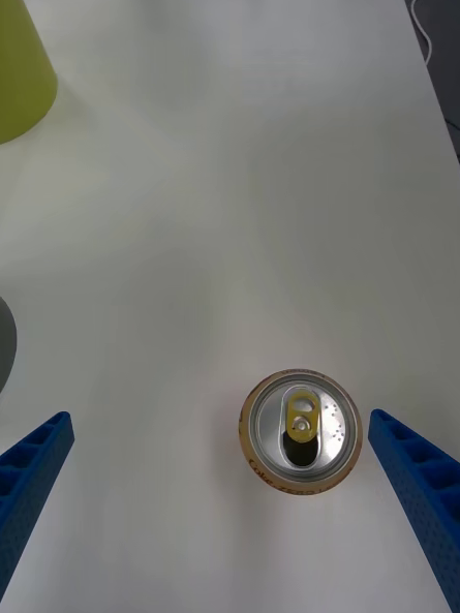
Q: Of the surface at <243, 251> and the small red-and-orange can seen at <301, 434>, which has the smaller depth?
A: The small red-and-orange can seen at <301, 434> sits closer.
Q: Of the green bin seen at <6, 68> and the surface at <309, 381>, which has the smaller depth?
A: The surface at <309, 381> sits closer.
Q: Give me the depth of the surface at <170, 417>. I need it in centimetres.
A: Looks like 33.6 cm.
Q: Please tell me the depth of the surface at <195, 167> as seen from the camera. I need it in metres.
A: The camera is 0.434 m from the surface at <195, 167>.
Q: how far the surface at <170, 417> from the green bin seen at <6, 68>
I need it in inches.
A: They're about 15.6 in apart.
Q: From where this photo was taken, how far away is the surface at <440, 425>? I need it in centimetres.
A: Somewhere near 31.6 cm.
